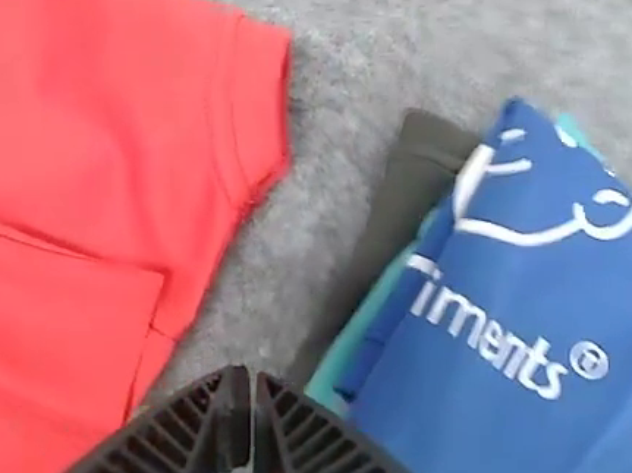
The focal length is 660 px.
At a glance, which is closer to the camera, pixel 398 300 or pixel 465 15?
pixel 398 300

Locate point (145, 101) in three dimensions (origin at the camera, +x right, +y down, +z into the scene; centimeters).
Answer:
(-5.6, -4.4, 21.8)

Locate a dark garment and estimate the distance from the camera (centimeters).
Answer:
[398,194], 26.6 centimeters

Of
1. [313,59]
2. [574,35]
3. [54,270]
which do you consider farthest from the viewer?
[574,35]

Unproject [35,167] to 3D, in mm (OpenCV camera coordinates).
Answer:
(-90, -22, 211)

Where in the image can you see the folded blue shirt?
[544, 382]

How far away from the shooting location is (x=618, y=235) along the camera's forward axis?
0.766 ft

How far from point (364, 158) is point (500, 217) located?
7.1 cm

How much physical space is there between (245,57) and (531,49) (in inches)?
6.14

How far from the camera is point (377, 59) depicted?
285 millimetres

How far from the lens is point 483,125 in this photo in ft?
0.98

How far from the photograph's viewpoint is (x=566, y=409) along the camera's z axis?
0.23 meters

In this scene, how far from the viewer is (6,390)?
21.2 centimetres

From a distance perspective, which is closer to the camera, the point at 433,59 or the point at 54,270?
the point at 54,270

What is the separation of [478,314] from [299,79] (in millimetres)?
120

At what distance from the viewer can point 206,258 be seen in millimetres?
225

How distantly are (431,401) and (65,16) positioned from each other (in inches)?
6.87

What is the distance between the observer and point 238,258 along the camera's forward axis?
10.03 inches

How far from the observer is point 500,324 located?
223 mm
